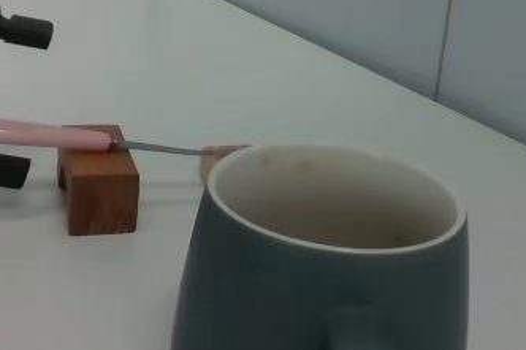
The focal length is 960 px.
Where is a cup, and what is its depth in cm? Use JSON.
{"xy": [319, 323], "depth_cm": 25.1}
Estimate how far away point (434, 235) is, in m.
0.290
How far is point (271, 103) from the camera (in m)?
0.623
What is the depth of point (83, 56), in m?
0.672
